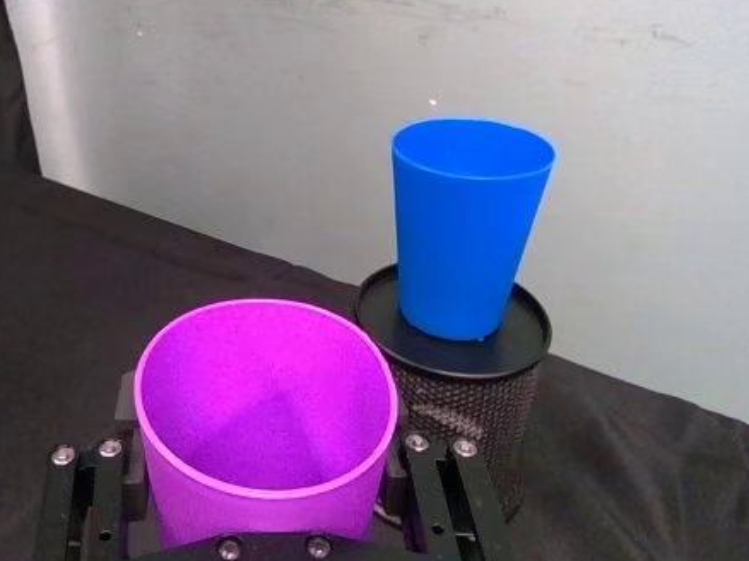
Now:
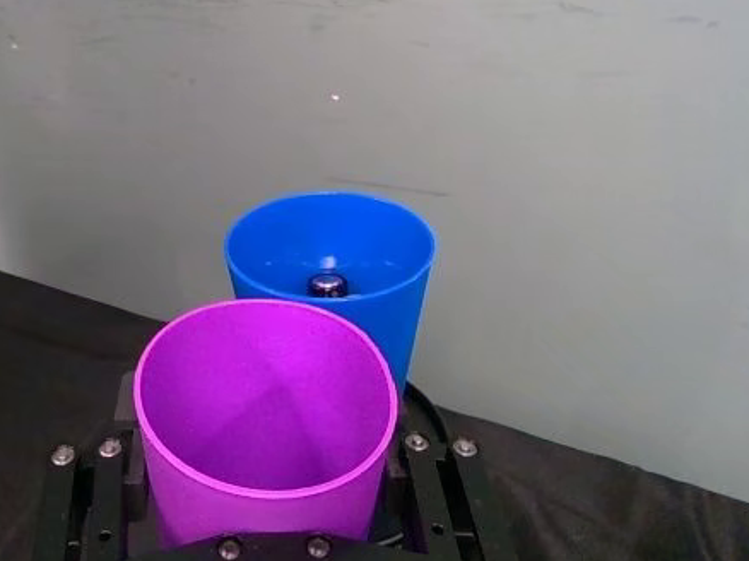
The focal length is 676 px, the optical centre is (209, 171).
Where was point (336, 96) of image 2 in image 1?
[433, 101]
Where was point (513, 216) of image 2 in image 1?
[588, 225]
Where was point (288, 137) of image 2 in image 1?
[383, 135]
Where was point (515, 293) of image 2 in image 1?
[581, 300]
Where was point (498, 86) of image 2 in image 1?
[587, 103]
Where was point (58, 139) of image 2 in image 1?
[166, 121]
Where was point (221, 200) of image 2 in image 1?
[311, 190]
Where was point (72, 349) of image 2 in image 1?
[201, 270]
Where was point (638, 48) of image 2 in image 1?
[723, 78]
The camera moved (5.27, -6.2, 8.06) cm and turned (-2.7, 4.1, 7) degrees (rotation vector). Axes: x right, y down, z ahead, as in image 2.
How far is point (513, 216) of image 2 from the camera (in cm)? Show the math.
In image 1: (588, 225)
Lens distortion: small
Without the rotation = (588, 225) rotated by (2.7, -4.1, -7) degrees = (528, 150)
Parallax in y = 150 - 216 = -66 px
Pixels from centre = 150 - 171 = -21 px
Depth = (focal length * move down - pixels from centre * move ahead) / parallax = (676 * (-6.2) - (-21) * 8.06) / (-66) = (-4191.2 - (-169.26)) / (-66) = -4021.94 / (-66) = 60.9 cm
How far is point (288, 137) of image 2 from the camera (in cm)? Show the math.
In image 1: (383, 135)
Lens distortion: small
Without the rotation = (383, 135) rotated by (2.7, -4.1, -7) degrees = (325, 86)
Parallax in y = 86 - 137 = -51 px
Pixels from centre = 86 - 171 = -85 px
Depth = (focal length * move down - pixels from centre * move ahead) / parallax = (676 * (-6.2) - (-85) * 8.06) / (-51) = (-4191.2 - (-685.1)) / (-51) = -3506.1 / (-51) = 68.7 cm
